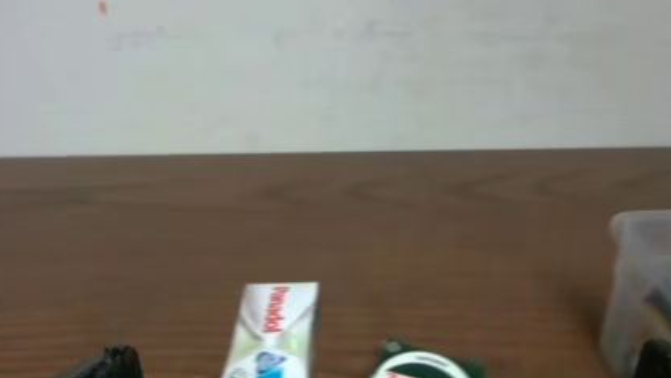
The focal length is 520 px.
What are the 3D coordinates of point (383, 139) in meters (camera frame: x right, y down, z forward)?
(0.059, -0.060, 0.626)

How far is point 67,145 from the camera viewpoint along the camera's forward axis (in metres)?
0.616

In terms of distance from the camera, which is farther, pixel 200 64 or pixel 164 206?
pixel 200 64

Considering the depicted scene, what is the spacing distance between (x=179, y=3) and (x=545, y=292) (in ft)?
1.486

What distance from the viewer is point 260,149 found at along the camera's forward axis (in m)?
0.627

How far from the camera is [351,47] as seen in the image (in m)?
0.574

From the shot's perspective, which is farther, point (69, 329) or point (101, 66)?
point (101, 66)

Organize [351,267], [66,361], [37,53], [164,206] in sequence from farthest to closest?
[37,53] → [164,206] → [351,267] → [66,361]

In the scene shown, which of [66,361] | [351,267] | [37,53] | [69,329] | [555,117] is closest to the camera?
[66,361]

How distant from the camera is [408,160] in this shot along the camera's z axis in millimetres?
608

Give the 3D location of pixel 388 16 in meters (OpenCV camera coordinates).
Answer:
(0.058, -0.188, 0.561)

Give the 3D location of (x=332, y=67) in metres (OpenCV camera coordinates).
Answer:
(-0.002, -0.136, 0.585)

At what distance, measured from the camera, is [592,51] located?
58.6 cm

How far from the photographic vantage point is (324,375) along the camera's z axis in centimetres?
32.8

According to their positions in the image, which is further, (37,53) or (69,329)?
(37,53)

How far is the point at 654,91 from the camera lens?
0.610 meters

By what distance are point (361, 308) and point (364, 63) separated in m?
0.306

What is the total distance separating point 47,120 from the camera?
0.601m

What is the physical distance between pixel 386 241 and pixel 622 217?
206 millimetres

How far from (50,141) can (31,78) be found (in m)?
0.072

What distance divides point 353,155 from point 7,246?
0.352 metres

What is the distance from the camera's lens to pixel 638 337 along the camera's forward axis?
290 millimetres

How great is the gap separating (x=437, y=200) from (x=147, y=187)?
11.84 inches
